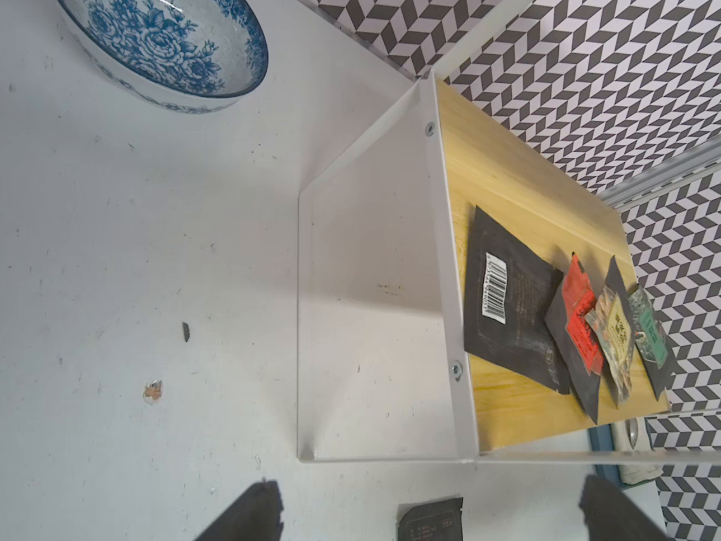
For a straight-on approach to the blue-and-white patterned bowl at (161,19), shift the end effector 17.6 cm left and 11.8 cm up.
Moving straight along its axis, the tool tip reaches the level of the blue-and-white patterned bowl after 25.1 cm.
